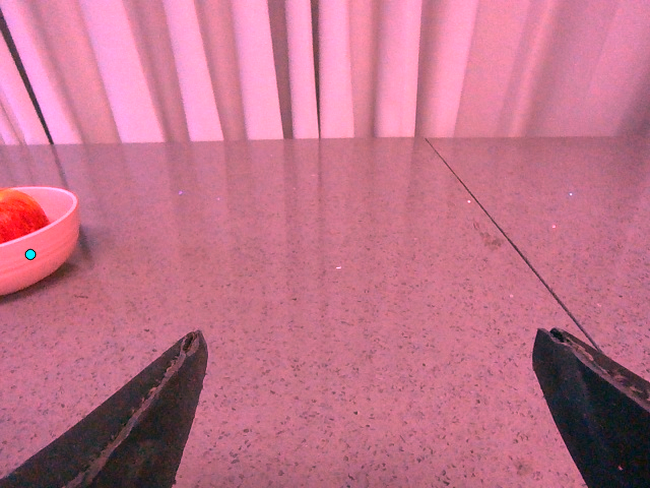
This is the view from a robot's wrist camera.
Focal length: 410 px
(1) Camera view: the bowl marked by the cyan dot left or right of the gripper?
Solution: Measured against the claw, the bowl marked by the cyan dot lies left.
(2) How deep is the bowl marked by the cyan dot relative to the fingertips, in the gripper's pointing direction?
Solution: For the fingertips to be even with the bowl marked by the cyan dot, the arm must advance 181 millimeters.
